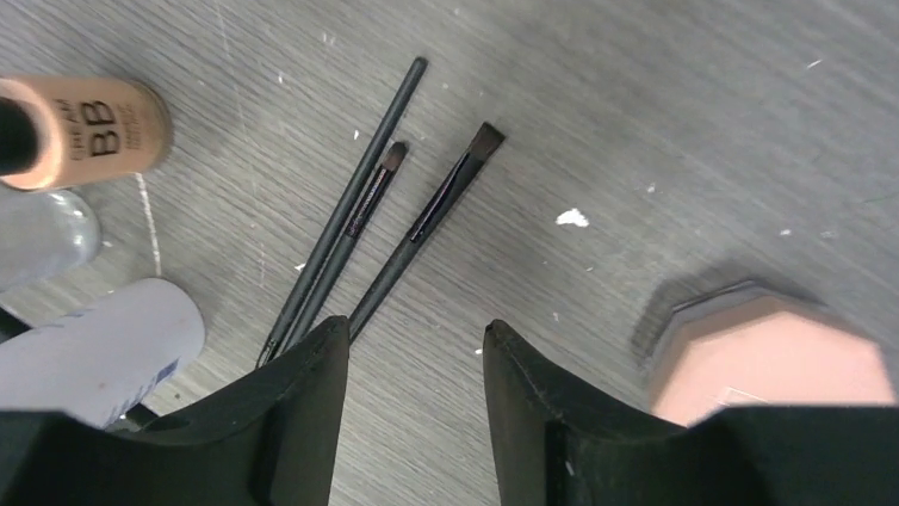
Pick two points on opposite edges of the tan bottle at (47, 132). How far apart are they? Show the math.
Physical span ~ 3.6 cm
Edges: (47, 76), (47, 187)
Span in pixels = 187 - 76 = 111 px
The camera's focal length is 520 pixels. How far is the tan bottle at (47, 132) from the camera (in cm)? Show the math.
Depth = focal length * physical span / span in pixels = 520 * 3.6 / 111 = 16.9 cm
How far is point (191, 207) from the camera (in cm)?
21.4
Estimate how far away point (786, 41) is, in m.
0.15
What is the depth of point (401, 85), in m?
0.18
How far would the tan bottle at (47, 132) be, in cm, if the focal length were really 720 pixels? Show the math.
Depth = focal length * physical span / span in pixels = 720 * 3.6 / 111 = 23.4 cm
